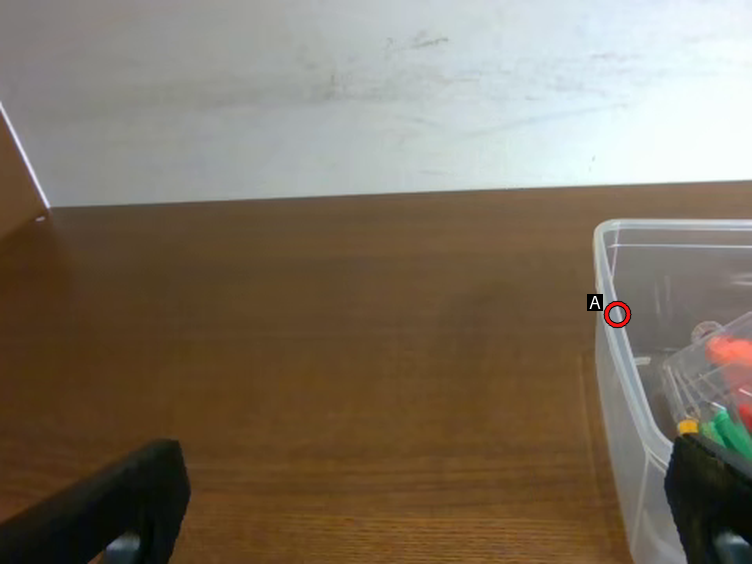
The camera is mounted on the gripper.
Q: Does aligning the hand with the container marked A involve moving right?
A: yes
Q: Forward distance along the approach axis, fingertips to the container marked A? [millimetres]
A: 148
